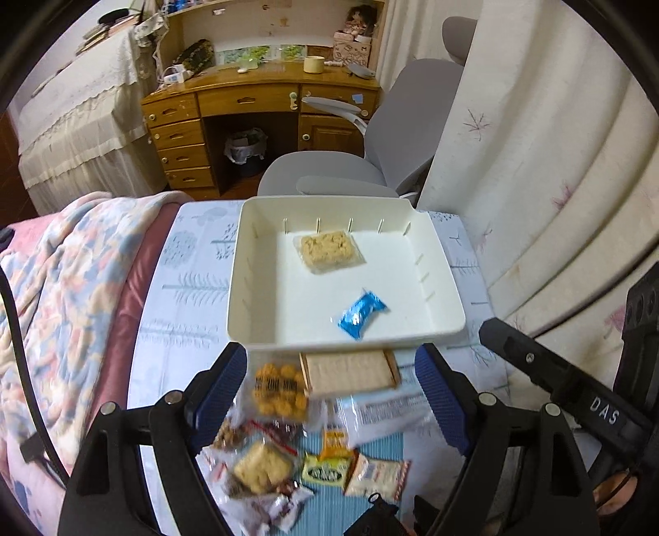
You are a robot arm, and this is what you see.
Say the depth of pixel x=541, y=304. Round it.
The depth is 28 centimeters.
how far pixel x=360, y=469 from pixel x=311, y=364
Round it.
They're about 16 centimeters apart.
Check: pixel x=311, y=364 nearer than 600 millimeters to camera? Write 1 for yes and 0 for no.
1
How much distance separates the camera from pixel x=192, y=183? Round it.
Close to 126 centimeters.
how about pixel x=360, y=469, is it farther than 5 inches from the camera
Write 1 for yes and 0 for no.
1
